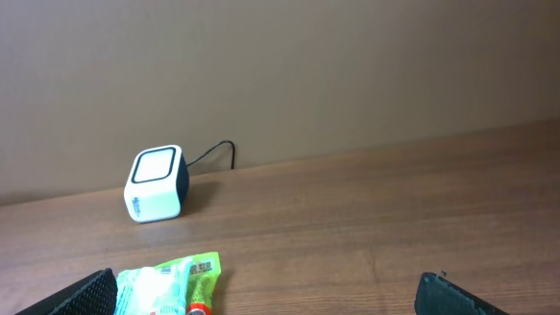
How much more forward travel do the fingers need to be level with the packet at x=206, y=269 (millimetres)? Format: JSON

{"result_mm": 198}

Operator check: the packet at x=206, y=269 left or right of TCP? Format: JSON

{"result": "left"}

